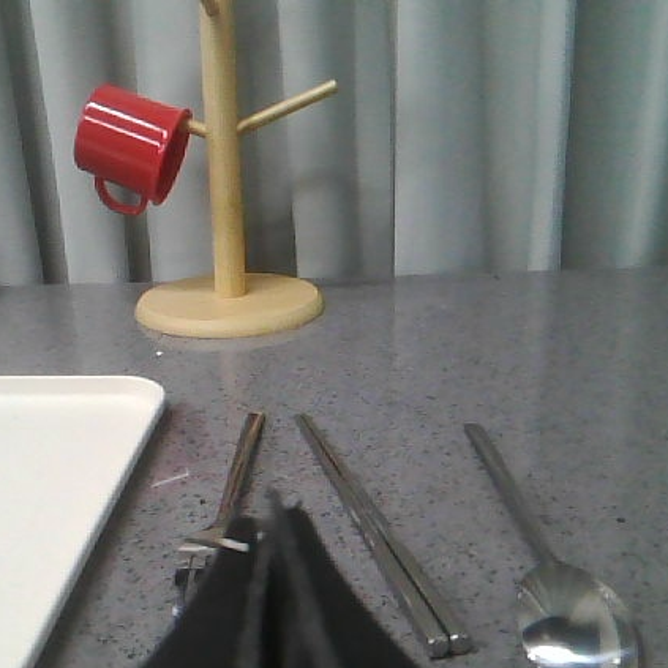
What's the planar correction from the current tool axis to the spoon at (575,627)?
You'd move 9.8 cm to the right and 9.8 cm down.
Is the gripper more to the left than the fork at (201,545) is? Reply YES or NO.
NO.
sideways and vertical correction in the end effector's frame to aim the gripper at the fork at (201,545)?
In the gripper frame, pointing the fingers straight at the fork at (201,545) calls for a shift of 2.6 cm to the left and 10.5 cm down.
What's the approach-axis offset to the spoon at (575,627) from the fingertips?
It's 10.9 cm.
